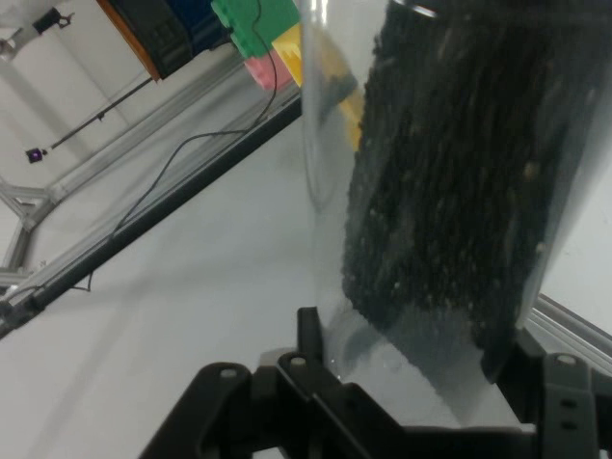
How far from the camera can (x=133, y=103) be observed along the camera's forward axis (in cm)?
329.0

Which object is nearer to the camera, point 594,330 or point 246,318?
point 594,330

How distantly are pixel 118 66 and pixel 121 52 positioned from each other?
0.246ft

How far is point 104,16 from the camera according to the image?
3052 mm

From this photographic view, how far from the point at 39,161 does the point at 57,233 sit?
2.393ft

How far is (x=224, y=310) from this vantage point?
1.366 m

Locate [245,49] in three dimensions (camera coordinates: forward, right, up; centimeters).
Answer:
(236.6, -24.5, 72.8)

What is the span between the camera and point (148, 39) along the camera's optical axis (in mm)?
2604

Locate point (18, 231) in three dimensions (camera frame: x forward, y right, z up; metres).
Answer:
(2.813, -1.371, -0.011)

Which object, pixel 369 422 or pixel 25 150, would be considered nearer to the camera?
pixel 369 422

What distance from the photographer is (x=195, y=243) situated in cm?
171.0

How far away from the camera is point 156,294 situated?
5.209 ft

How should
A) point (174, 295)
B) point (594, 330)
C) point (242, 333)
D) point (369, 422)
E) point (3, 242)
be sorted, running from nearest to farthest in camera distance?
1. point (369, 422)
2. point (594, 330)
3. point (242, 333)
4. point (174, 295)
5. point (3, 242)

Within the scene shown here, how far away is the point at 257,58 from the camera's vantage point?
2.340m

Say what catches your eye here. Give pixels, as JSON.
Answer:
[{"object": "cup", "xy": [451, 190]}]

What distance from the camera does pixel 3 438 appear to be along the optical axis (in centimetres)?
142.6

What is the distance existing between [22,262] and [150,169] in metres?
0.690

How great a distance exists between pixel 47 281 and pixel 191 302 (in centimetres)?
66.4
